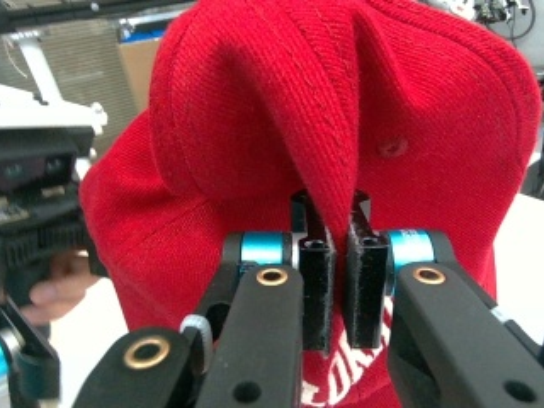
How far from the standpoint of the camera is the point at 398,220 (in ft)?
0.41

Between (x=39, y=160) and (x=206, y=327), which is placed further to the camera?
(x=39, y=160)

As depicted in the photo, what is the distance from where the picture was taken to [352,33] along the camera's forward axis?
85 mm

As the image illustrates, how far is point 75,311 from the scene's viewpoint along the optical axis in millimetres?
427

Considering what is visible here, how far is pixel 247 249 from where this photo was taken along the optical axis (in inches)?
3.32

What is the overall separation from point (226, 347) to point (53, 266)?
0.21 meters

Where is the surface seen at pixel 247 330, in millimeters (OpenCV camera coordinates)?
(-4, 20, 58)

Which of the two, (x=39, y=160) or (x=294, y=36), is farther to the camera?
(x=39, y=160)

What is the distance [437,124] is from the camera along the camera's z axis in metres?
0.10

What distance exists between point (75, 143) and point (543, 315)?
36.8 cm

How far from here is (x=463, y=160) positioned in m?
0.10

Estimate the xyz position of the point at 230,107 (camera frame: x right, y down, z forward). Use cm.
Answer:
(-1.1, -2.6, 10.2)

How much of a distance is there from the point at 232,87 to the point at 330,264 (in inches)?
1.85

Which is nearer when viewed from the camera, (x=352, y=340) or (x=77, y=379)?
(x=352, y=340)

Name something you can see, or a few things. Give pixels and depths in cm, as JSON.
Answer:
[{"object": "red knit crown", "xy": [328, 128], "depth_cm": 8.4}]

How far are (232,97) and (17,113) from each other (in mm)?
159

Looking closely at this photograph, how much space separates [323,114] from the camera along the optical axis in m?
0.08

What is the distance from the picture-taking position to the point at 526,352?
50 mm
